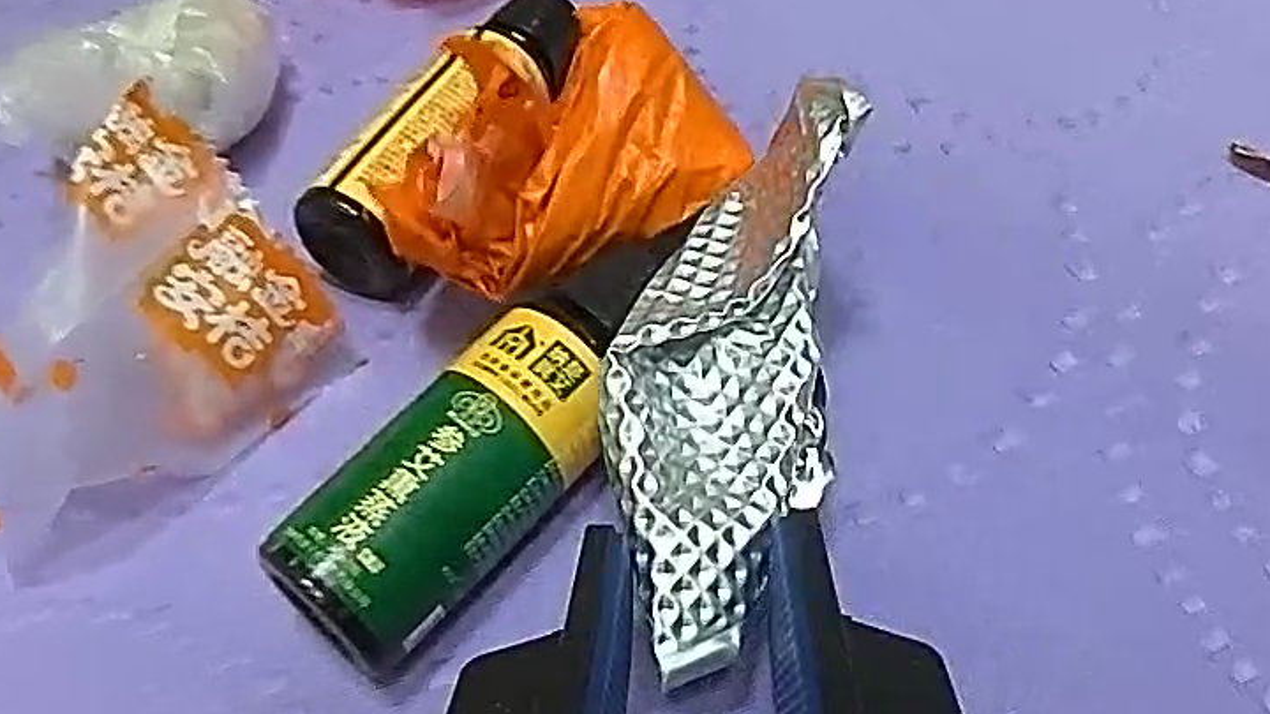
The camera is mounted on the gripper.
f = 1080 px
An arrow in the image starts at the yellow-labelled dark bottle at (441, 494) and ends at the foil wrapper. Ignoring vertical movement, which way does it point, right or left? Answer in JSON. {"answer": "right"}
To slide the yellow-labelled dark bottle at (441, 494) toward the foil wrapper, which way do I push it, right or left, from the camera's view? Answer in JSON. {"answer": "right"}
